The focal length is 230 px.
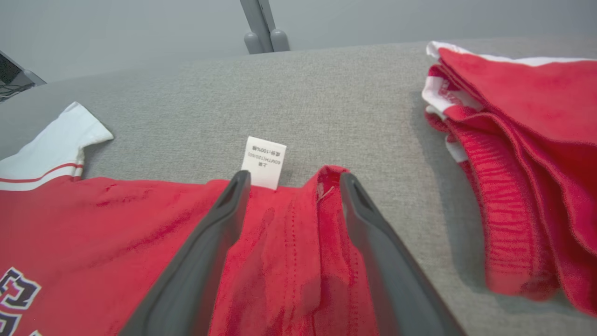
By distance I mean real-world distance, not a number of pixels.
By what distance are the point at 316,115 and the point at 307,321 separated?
0.150 meters

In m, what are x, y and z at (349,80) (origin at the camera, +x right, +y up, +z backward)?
(0.051, 0.084, -0.224)

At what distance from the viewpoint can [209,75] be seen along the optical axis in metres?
0.280

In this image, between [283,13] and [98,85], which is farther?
[283,13]

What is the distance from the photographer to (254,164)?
0.494ft

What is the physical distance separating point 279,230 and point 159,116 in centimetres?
19.7

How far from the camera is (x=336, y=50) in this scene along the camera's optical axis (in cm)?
27.0

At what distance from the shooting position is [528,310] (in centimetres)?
10.6

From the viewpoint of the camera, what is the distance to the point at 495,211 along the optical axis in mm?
93

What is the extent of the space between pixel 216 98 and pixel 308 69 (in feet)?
0.343

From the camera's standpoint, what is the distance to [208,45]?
2.024ft

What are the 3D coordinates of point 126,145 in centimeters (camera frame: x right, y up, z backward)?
(-16.8, 2.0, -22.3)

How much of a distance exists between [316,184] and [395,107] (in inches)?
4.06

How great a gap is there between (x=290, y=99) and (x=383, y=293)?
18.8 cm

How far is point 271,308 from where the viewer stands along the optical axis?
11.6 centimetres

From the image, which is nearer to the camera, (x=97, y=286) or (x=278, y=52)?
(x=97, y=286)

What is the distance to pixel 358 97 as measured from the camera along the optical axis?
8.06 inches

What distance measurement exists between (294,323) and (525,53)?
1.034 feet

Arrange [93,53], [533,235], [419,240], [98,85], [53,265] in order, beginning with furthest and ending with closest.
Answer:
[93,53] → [98,85] → [53,265] → [419,240] → [533,235]

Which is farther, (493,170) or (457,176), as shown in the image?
(457,176)

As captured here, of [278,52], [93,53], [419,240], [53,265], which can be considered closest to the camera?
[419,240]

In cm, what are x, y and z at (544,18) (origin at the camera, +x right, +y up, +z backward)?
(47.6, 28.3, -40.8)

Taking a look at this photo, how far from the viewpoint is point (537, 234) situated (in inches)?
3.28
